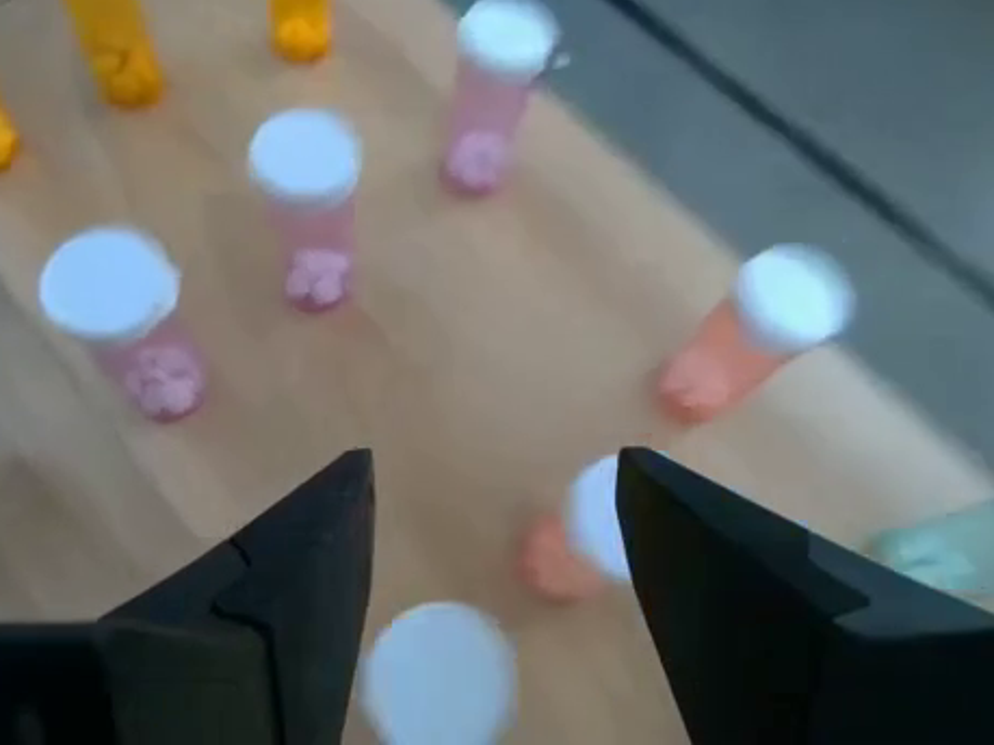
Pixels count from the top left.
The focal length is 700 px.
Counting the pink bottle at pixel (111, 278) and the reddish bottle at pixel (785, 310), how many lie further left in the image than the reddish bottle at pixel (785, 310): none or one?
One.
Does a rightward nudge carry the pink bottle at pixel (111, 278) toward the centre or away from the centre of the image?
Toward the centre.
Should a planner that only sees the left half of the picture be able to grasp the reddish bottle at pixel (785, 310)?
No.
